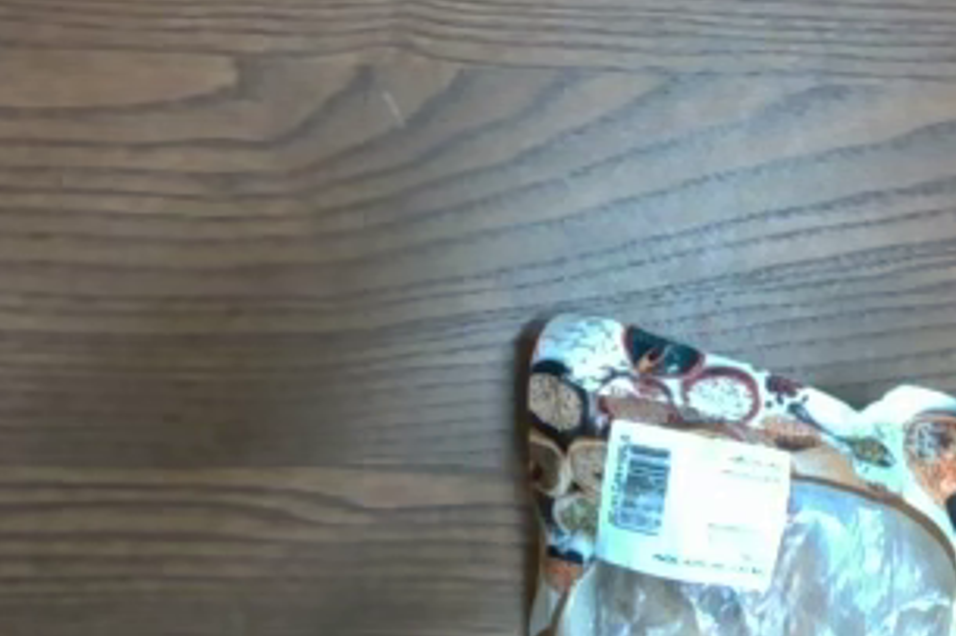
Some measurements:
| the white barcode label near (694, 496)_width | 49 mm |
